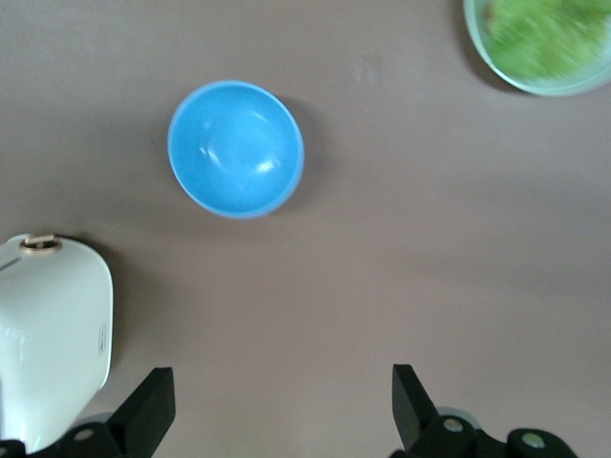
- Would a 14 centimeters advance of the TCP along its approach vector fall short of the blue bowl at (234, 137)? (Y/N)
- Y.
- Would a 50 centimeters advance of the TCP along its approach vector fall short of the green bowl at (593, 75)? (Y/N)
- N.
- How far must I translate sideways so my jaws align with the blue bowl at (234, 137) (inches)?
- 2.9 inches left.
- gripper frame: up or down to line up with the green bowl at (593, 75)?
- Up.
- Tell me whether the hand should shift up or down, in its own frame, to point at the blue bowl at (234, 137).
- Up.
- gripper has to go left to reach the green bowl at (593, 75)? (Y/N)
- N.
